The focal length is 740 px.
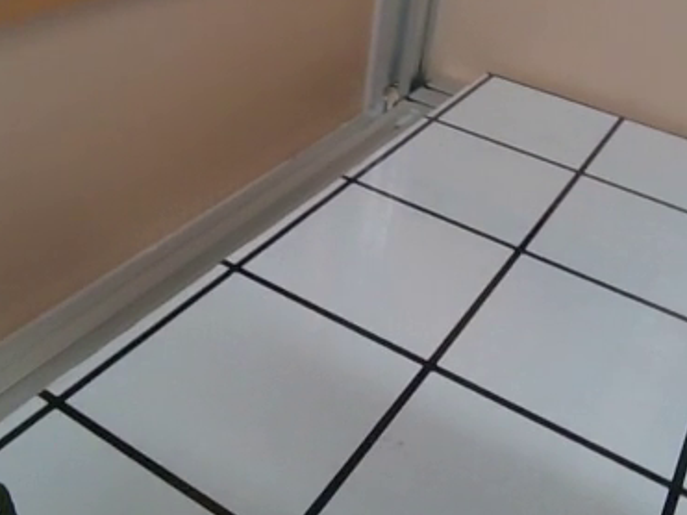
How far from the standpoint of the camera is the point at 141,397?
0.884ft

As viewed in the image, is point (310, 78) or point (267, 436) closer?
point (267, 436)

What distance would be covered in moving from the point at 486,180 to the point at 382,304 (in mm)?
134

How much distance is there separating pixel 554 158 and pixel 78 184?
0.276 m

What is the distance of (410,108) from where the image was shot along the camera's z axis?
0.511 meters

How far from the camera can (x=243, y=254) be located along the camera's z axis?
1.125 feet

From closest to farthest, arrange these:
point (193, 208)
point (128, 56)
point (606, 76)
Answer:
point (128, 56) → point (193, 208) → point (606, 76)

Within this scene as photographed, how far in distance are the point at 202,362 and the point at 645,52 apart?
0.370 meters

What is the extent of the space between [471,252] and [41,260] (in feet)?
0.664

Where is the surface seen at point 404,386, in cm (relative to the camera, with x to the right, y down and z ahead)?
(2.4, 5.0, 28.5)

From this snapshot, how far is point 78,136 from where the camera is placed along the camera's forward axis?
333mm

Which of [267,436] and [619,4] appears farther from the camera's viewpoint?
[619,4]

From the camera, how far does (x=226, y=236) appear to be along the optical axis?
0.356 meters

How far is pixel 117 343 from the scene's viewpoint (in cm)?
29.1

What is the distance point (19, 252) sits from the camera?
0.326 meters

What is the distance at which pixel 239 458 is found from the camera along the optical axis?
0.826ft

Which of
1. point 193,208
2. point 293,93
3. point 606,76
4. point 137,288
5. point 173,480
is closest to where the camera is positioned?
point 173,480

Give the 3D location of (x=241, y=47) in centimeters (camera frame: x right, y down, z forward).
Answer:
(-5.7, -11.8, 41.3)

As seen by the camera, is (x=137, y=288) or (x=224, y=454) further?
(x=137, y=288)

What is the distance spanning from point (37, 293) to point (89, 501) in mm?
136

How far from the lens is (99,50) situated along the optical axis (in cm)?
32.7

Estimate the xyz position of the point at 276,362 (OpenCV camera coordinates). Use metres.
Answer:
(-0.026, 0.041, 0.290)

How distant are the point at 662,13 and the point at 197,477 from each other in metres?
0.411
